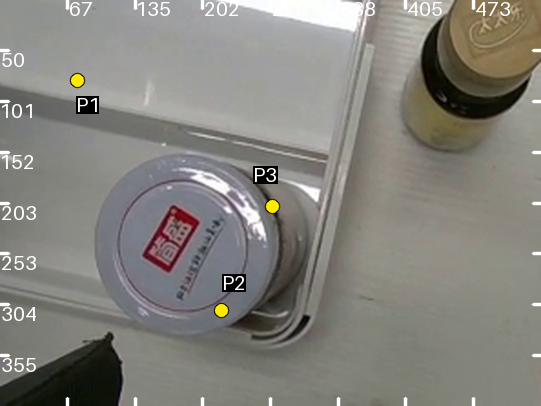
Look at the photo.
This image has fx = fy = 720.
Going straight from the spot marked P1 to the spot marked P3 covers 0.14 m.
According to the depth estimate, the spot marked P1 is 0.35 m from the camera.
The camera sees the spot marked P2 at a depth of 0.24 m.
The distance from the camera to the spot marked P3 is 0.25 m.
